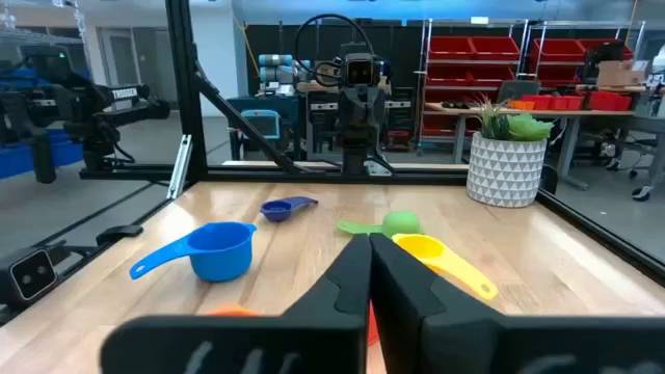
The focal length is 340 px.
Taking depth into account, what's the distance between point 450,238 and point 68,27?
198.2in

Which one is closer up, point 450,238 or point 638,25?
Point 450,238

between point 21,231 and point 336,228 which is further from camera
Point 21,231

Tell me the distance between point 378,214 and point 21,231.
116.0in

